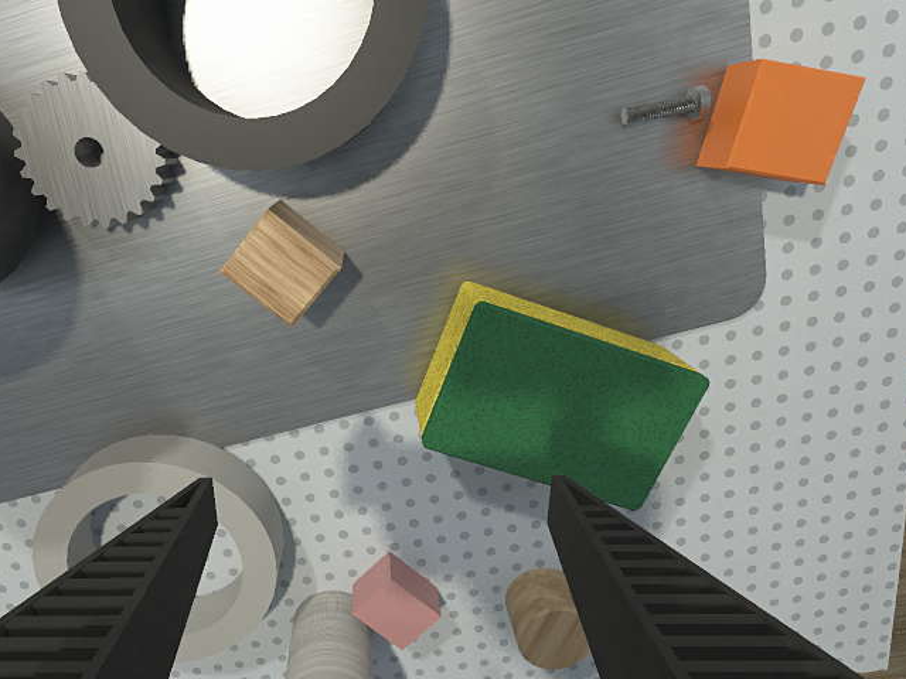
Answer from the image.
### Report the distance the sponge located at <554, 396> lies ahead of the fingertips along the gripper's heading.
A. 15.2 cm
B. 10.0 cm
B

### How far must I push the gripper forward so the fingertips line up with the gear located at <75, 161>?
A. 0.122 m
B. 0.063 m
A

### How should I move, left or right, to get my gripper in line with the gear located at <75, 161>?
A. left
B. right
A

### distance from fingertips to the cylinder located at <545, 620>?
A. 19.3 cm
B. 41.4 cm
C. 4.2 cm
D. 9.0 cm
A

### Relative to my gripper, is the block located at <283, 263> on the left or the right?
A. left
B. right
A

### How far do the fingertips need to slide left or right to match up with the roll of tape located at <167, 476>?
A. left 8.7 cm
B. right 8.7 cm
A

